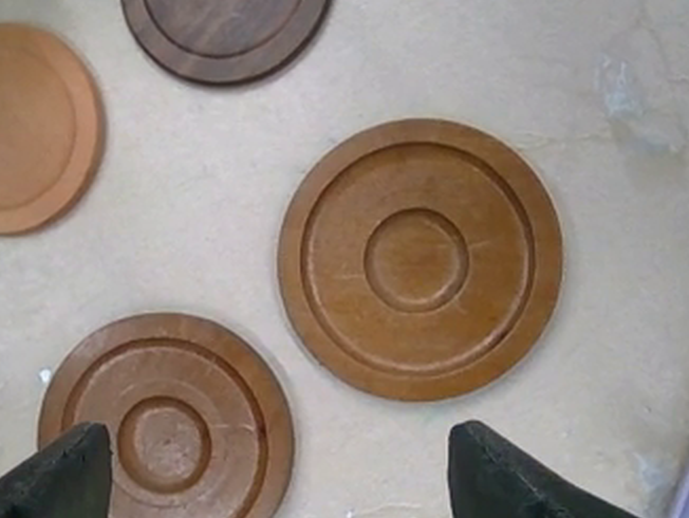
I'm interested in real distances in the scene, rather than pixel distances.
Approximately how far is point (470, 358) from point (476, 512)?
0.654ft

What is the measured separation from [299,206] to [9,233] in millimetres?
128

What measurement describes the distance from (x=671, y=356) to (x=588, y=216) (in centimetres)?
6.2

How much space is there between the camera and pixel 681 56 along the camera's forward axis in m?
0.331

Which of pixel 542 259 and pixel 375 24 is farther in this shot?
pixel 375 24

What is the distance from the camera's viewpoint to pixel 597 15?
1.101ft

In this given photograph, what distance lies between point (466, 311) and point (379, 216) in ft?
0.165

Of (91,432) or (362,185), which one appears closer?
(91,432)

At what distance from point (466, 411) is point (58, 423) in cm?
17.0

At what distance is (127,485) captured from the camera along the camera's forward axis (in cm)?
33.7

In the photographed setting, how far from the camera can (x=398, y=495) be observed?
13.07 inches

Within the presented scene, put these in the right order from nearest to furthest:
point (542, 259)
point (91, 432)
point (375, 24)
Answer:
point (91, 432) → point (542, 259) → point (375, 24)

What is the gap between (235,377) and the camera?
33.5cm

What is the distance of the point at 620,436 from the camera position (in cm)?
32.4

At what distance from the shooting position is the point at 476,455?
127mm

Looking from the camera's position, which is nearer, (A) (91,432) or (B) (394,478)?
(A) (91,432)

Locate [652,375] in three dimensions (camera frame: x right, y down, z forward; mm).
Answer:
(118, 45, 325)

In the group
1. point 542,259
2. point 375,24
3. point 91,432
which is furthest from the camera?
point 375,24

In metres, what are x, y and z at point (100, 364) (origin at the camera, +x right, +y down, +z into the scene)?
(-0.102, 0.044, 0.340)

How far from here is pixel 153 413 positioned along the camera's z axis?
1.110ft

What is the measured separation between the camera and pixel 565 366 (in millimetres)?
328

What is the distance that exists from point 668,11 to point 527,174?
8.2cm

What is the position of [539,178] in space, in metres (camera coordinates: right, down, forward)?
(0.075, -0.030, 0.334)
